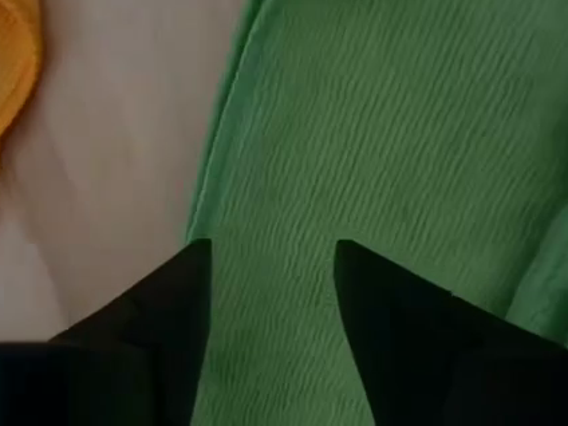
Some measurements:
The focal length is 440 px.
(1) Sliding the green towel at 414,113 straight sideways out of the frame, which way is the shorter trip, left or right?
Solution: Right
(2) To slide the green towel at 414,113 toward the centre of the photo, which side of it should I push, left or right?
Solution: Right
